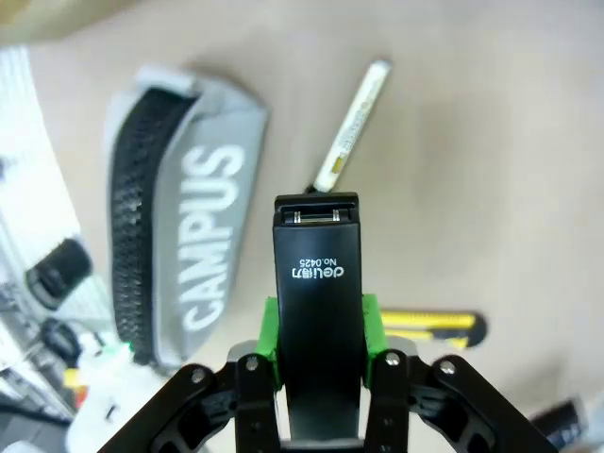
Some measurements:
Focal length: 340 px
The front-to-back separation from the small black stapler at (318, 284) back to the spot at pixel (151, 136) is 37 mm.
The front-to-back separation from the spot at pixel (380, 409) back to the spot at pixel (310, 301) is 30 mm.
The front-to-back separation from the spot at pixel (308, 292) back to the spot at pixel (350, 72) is 72 mm.
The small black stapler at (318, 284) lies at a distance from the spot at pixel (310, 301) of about 7 mm.
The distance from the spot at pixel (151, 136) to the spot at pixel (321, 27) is 115 mm.
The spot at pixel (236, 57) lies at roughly 193 mm from the camera.
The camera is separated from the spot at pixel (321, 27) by 177 mm.
